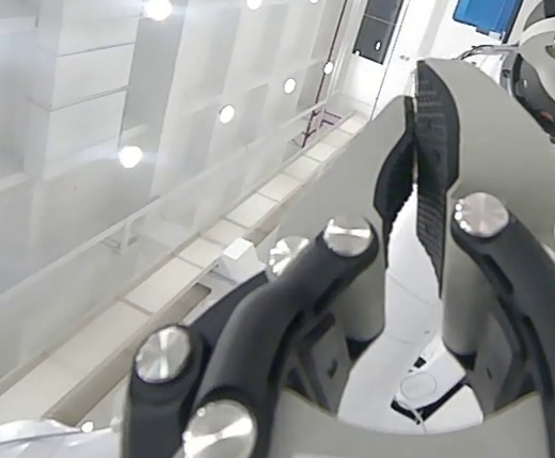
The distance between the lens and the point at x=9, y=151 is 3.957 metres.
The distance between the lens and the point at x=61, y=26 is 3.661 metres.
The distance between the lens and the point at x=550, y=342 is 0.068 metres.
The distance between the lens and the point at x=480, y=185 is 0.089 metres.
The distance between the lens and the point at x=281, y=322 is 0.080 metres.
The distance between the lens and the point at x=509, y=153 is 0.090 metres.
